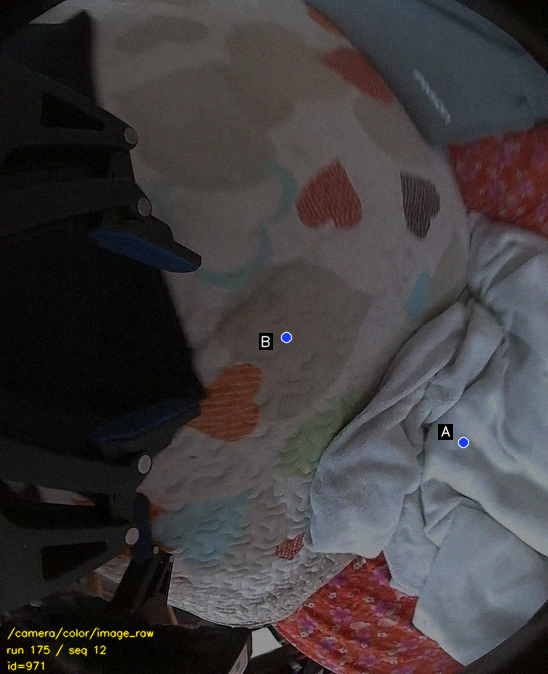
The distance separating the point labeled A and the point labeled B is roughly 0.223 m.
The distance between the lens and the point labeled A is 0.195 m.
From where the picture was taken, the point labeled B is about 0.183 m away.
